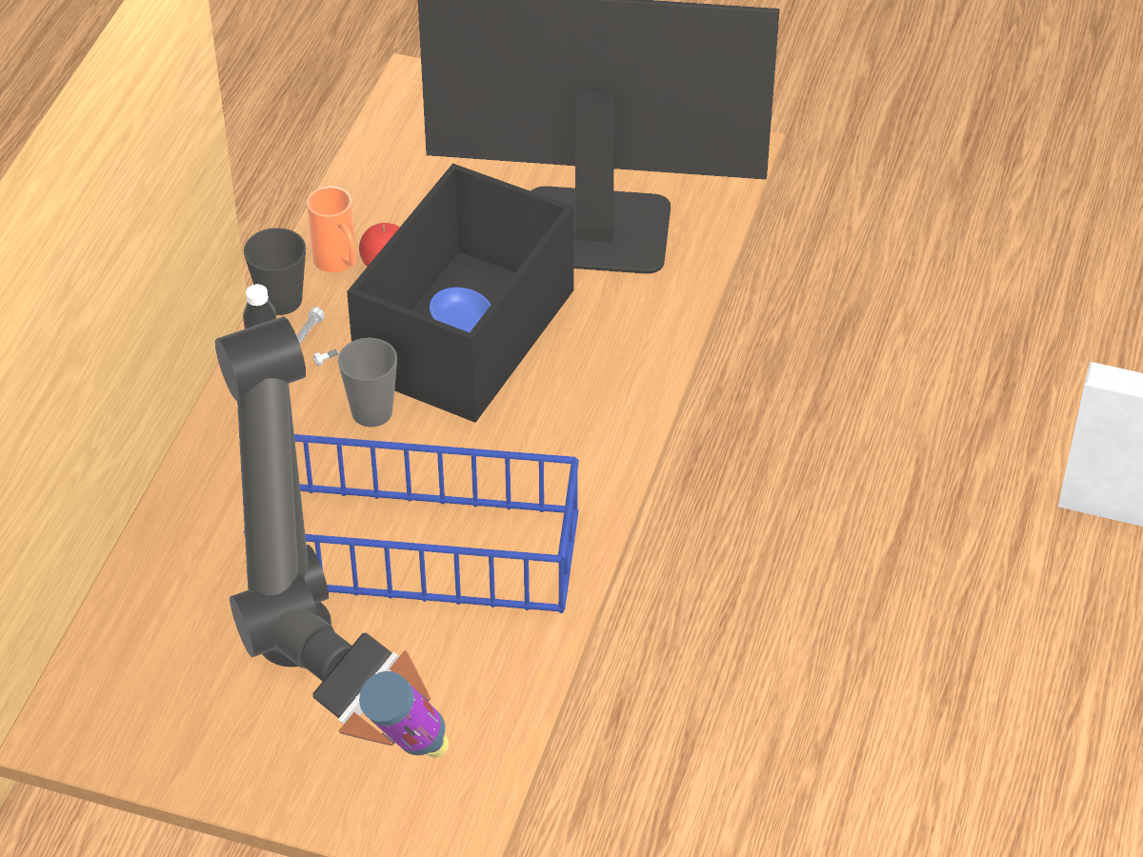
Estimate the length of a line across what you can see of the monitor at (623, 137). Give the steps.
True span ~ 50.7 cm
Edge pixels: (425, 137), (769, 137)
Span in pixels = 769 - 425 = 344 px
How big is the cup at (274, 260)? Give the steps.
True span ~ 11.8 cm
Edge pixels: (274, 228), (274, 308)
Span in pixels = 308 - 228 = 80 px
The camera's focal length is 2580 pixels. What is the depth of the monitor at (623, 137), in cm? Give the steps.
Distance from the camera = focal length * true span / span in pixels = 2580 * 50.7 / 344 = 380.3 cm
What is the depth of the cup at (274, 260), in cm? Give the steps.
Distance from the camera = focal length * true span / span in pixels = 2580 * 11.8 / 80 = 380.6 cm
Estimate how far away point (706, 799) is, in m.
4.210
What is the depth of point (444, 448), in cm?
347.6
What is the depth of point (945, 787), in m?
4.226
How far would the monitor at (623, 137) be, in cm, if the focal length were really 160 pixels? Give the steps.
Distance from the camera = focal length * true span / span in pixels = 160 * 50.7 / 344 = 23.6 cm
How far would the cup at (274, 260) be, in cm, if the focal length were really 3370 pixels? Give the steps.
Distance from the camera = focal length * true span / span in pixels = 3370 * 11.8 / 80 = 497.1 cm
